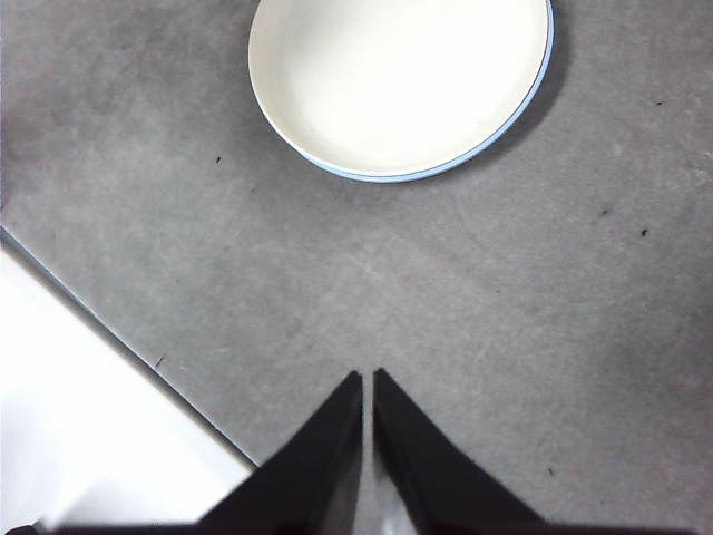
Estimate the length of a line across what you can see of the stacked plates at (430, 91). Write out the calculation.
Physical span ≈ 19.0 cm
Edge pixels: (254, 91), (536, 91)
Apparent span = 536 - 254 = 282 px
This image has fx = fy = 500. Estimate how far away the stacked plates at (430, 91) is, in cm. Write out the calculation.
Distance = focal length · physical span / apparent span = 500 · 19.0 / 282 = 33.7 cm
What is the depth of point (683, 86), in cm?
31.2
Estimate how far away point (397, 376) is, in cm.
31.5
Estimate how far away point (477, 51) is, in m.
0.347
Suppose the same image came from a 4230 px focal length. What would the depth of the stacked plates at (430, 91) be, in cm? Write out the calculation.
Distance = focal length · physical span / apparent span = 4230 · 19.0 / 282 = 285.0 cm
